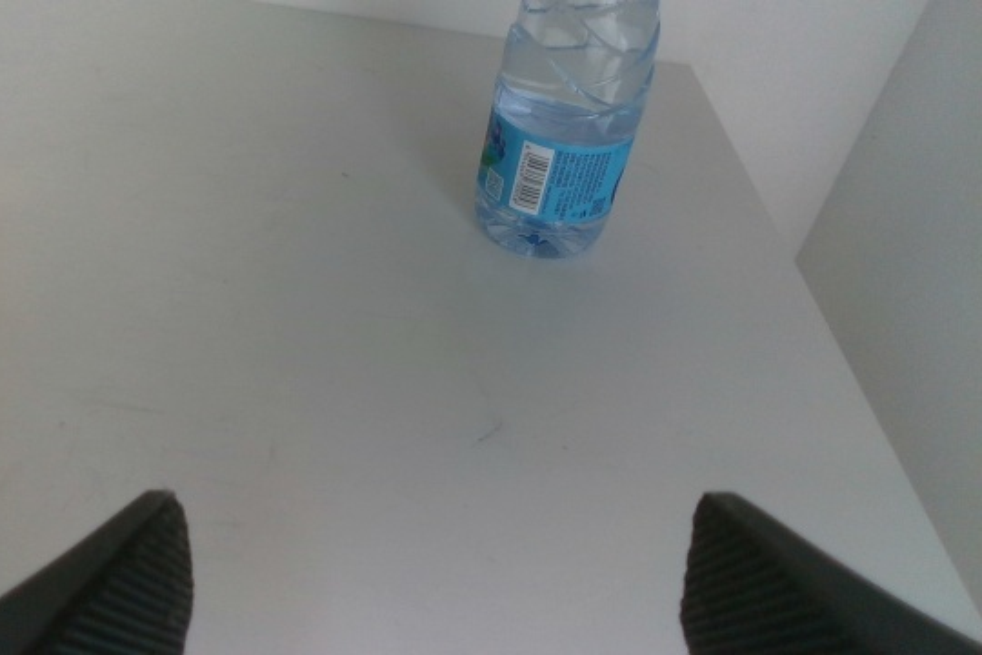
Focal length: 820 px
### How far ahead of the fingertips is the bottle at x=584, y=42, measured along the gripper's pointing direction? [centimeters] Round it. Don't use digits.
twenty-five centimetres

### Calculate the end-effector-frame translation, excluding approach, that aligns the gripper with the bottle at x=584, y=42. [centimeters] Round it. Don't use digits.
right: seven centimetres, up: six centimetres

